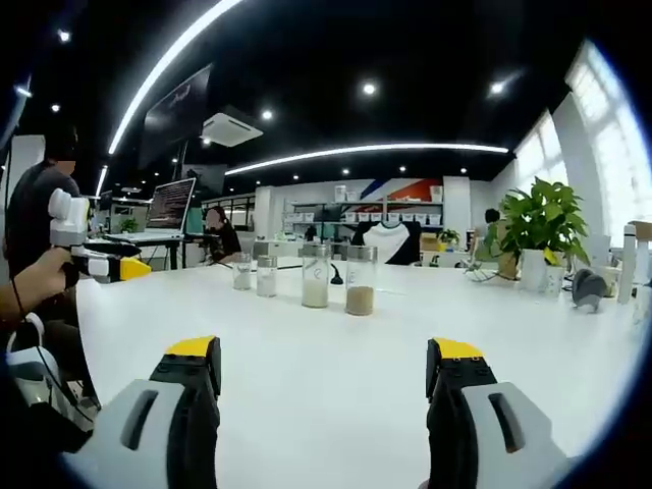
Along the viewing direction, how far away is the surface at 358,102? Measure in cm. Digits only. 263.8
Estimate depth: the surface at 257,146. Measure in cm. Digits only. 399.2
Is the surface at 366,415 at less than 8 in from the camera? yes
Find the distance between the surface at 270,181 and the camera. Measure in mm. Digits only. 5701
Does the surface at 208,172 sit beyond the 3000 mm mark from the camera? no
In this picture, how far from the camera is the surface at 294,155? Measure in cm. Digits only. 421.6
